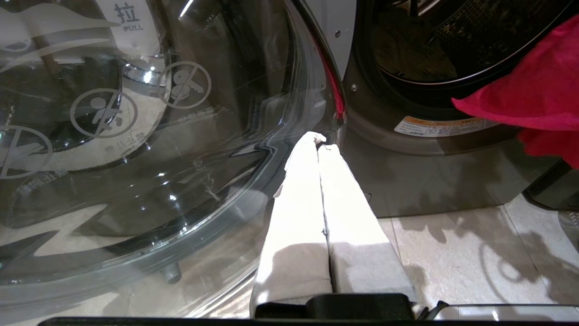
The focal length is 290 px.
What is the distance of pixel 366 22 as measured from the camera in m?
0.391

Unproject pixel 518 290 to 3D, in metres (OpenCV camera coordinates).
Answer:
(0.544, 0.297, 0.692)

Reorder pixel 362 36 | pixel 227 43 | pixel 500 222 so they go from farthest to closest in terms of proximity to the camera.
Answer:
1. pixel 500 222
2. pixel 362 36
3. pixel 227 43

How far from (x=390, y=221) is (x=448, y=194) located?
0.524ft

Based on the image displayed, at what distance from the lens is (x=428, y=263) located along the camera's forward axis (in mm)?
732

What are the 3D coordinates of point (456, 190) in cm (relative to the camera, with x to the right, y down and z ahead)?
(40.6, 6.2, 71.0)

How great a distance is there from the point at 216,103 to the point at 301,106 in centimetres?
9.3

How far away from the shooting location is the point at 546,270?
0.718 meters

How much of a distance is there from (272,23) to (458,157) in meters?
0.508

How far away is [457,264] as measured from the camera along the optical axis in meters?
0.730

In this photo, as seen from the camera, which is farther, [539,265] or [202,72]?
[539,265]

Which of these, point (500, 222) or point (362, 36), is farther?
point (500, 222)

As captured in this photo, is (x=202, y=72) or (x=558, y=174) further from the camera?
(x=558, y=174)

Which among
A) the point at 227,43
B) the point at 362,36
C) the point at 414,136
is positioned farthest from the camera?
the point at 414,136

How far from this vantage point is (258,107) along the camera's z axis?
0.316 meters

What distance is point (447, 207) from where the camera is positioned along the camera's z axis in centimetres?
77.9

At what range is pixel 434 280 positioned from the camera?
2.319 feet

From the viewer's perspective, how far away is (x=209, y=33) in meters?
0.253

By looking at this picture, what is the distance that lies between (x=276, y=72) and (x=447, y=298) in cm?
67.7

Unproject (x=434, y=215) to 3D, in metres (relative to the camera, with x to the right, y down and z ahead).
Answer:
(0.400, 0.138, 0.808)

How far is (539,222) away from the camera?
2.602 feet

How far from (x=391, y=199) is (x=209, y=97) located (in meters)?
0.559

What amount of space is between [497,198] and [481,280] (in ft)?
0.714
